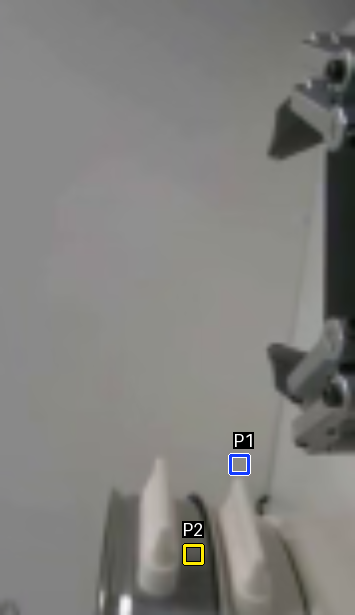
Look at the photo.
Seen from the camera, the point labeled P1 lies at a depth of 0.698 m.
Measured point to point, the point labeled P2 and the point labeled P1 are 0.369 m apart.
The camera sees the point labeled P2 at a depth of 0.341 m.
